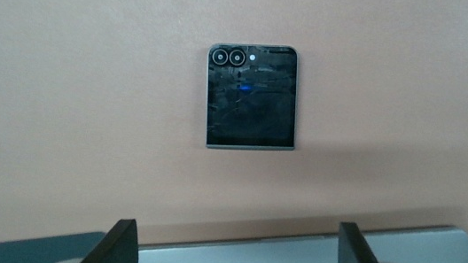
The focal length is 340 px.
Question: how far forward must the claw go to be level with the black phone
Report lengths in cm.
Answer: 11.8cm

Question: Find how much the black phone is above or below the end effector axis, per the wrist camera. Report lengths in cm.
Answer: Up: 6.8cm

